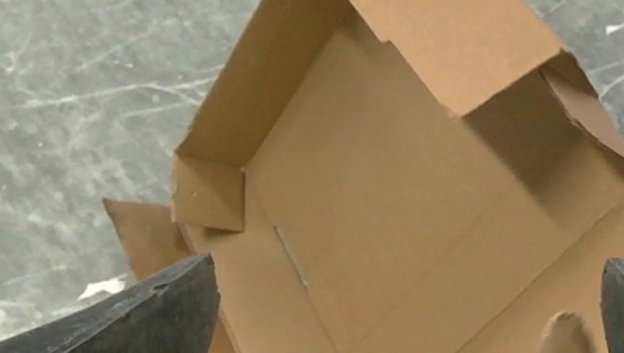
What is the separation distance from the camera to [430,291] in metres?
0.416

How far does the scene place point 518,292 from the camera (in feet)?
1.170

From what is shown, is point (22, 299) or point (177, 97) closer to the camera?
point (22, 299)

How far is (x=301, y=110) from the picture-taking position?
1.676 feet

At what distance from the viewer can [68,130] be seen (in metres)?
0.618

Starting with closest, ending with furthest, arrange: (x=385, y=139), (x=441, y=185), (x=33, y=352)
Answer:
(x=33, y=352), (x=441, y=185), (x=385, y=139)

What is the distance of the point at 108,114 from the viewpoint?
0.623 meters

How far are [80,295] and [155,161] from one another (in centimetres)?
12.2

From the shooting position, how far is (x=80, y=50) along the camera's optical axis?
664 millimetres

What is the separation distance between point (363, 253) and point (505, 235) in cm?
12.5

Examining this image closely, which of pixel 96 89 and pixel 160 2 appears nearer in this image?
pixel 96 89

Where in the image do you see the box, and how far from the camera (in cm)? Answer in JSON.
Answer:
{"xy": [387, 163], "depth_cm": 45.0}

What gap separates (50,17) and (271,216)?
1.028 ft

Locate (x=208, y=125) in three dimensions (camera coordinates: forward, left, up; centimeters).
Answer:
(51.5, 7.2, 3.7)

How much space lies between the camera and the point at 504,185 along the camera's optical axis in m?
0.373

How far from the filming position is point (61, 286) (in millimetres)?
543

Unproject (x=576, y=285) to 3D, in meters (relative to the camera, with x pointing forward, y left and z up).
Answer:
(0.291, -0.119, -0.049)

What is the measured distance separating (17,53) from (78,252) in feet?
0.728
